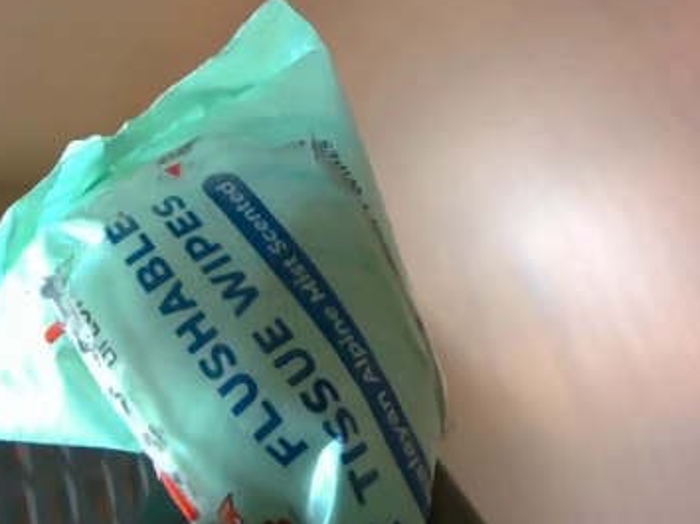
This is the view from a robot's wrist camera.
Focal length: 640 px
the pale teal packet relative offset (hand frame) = 0.7 inches left / 1.2 inches up / 0.4 inches back
